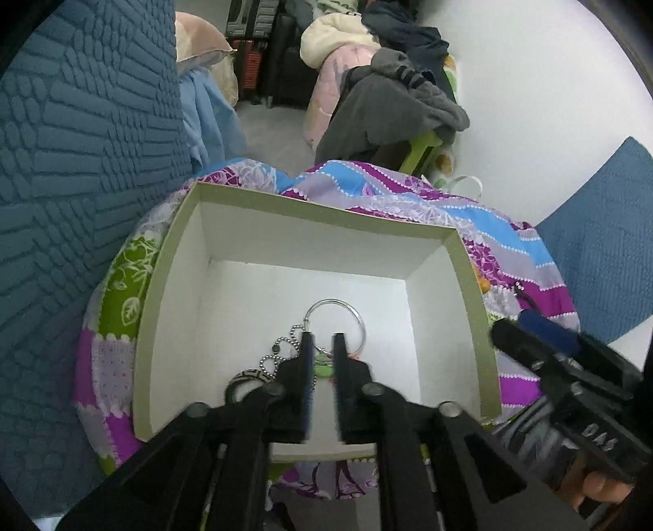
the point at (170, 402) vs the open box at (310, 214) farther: the open box at (310, 214)
